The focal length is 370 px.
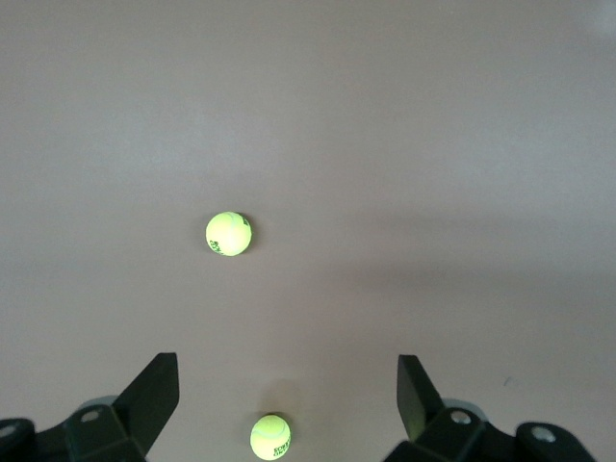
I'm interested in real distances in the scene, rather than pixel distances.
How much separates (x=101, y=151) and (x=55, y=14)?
0.207 metres

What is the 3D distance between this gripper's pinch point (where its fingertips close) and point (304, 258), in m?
0.453

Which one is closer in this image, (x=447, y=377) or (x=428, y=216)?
(x=428, y=216)

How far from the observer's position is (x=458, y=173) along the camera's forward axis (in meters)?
0.598

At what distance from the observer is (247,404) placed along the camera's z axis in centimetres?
65.6

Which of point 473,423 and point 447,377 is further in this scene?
point 447,377

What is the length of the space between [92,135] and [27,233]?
7.77 inches

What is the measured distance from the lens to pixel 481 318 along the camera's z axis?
0.634m

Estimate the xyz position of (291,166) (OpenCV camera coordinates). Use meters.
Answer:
(-0.032, -0.108, 0.594)

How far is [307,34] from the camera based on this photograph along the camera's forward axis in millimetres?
564

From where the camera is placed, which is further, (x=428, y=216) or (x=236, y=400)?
(x=236, y=400)

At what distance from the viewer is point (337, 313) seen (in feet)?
2.069

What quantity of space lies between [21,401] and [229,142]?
0.583 m

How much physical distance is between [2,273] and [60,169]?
0.204 meters

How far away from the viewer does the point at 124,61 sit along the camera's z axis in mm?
567

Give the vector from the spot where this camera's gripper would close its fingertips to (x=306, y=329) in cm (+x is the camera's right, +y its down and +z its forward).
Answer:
(0.3, 9.9, 47.1)

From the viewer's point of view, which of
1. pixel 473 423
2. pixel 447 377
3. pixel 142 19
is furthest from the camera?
pixel 447 377

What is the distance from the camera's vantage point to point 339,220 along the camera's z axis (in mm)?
608

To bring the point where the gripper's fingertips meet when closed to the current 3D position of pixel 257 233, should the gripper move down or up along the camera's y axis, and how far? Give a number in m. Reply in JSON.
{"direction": "up", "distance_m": 0.065}

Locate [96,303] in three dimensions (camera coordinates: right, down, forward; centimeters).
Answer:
(-36.2, 11.6, 62.5)

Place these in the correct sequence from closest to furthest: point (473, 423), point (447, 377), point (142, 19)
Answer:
point (473, 423) < point (142, 19) < point (447, 377)

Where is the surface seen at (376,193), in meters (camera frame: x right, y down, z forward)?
(0.106, -0.066, 0.602)

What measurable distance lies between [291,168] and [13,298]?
1.688 ft

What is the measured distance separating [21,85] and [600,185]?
0.931m

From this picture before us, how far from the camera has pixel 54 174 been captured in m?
0.592

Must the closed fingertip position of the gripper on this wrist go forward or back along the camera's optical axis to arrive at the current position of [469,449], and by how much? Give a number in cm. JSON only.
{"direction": "back", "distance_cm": 7.1}

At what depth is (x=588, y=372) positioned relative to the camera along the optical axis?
2.136 ft
